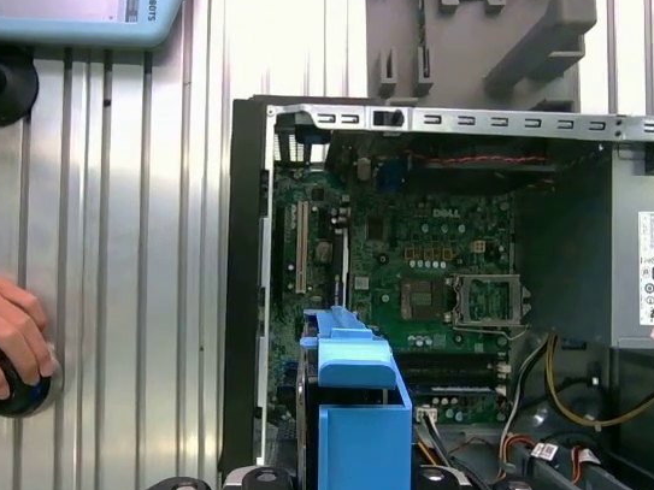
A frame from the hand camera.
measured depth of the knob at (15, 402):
40.7 centimetres
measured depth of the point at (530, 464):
39.7 centimetres
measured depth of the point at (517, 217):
47.3 centimetres
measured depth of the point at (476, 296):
46.4 centimetres
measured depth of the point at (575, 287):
37.1 centimetres
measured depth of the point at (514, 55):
42.5 centimetres
